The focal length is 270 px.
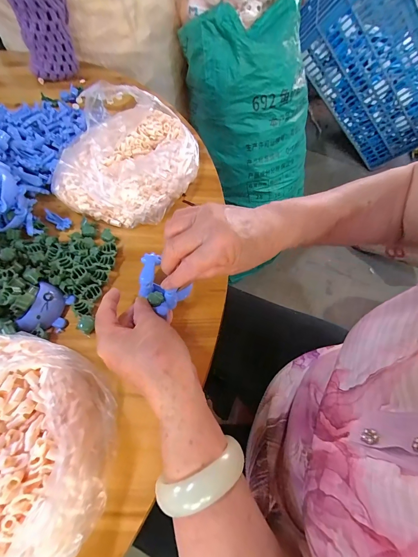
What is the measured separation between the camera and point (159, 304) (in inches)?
11.03

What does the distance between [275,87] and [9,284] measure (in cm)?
73.0

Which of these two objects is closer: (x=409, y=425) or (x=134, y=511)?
(x=409, y=425)

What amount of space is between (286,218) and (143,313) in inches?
6.58

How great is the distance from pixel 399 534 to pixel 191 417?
12.8 cm

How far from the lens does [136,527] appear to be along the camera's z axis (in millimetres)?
217

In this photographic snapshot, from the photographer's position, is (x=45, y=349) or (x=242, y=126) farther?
(x=242, y=126)

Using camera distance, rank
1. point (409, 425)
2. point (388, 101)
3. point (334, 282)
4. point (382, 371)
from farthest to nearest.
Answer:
point (388, 101), point (334, 282), point (382, 371), point (409, 425)

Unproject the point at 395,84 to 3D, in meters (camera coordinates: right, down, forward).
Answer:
(0.855, -0.888, 1.248)

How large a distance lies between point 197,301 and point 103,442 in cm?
16.1

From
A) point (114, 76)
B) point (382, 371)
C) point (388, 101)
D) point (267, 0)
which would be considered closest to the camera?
point (382, 371)

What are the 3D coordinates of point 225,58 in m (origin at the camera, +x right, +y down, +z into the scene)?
(0.039, -0.519, 0.642)

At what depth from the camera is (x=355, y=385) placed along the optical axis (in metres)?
0.224

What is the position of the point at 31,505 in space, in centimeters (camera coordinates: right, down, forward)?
(-12.2, 15.6, 18.7)

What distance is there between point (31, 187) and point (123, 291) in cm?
22.1

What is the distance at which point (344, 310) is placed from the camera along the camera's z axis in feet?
3.932

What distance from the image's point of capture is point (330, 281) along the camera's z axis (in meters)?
1.165

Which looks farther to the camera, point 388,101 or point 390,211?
point 388,101

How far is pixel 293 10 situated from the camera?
0.640 metres

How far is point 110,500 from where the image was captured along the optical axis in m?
0.224

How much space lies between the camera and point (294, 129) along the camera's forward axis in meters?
0.800

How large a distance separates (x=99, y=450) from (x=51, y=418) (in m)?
0.050

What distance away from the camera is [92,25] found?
2.006 ft
